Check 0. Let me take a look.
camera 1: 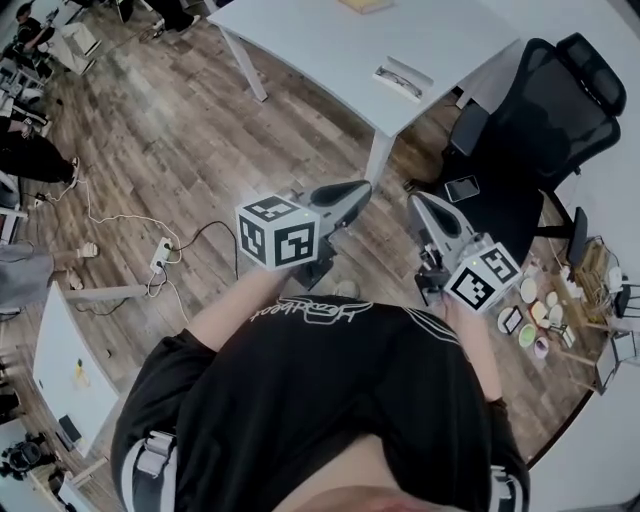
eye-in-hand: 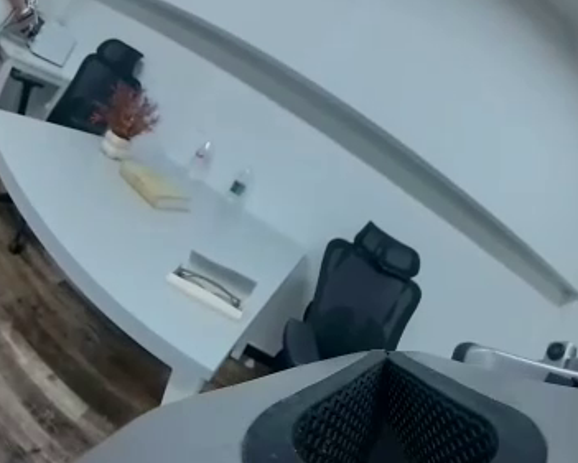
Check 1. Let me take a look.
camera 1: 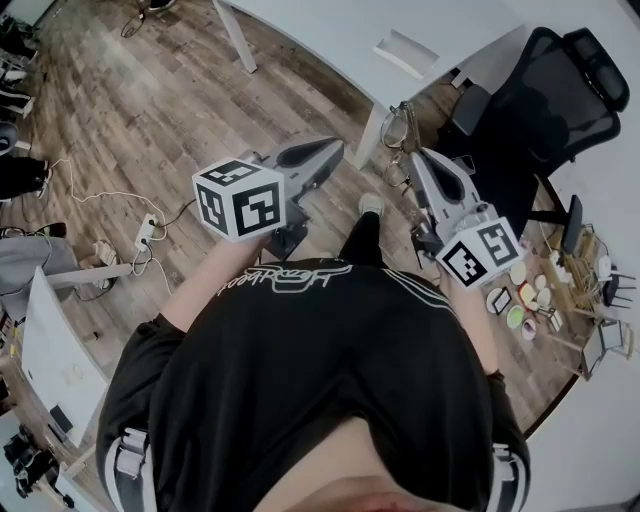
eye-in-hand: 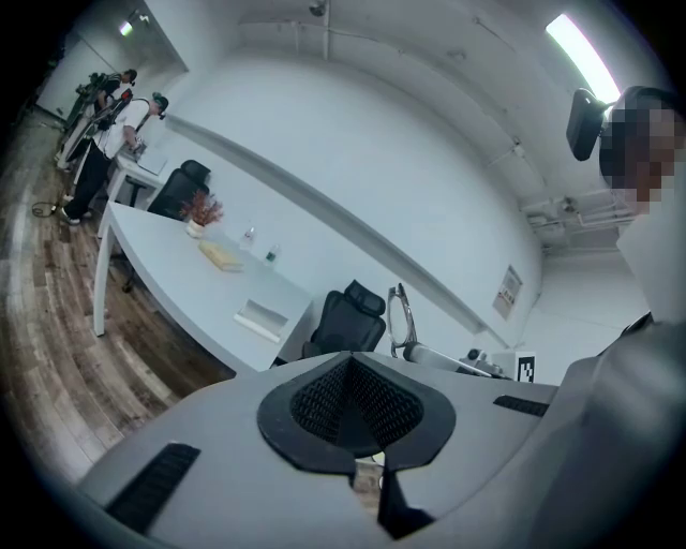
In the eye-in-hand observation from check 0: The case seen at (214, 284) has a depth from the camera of 53.8 cm.
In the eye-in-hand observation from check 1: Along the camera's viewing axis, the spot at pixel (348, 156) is 115.4 cm out.
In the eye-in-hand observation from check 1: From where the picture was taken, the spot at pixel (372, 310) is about 118.0 cm away.
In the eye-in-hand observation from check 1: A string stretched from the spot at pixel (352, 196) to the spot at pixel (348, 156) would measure 37.2 cm.
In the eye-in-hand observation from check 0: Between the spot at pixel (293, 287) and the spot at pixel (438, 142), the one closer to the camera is the spot at pixel (438, 142).
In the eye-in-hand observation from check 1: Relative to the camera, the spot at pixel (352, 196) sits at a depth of 117.3 cm.
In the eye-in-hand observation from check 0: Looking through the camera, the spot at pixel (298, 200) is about 131.4 cm away.
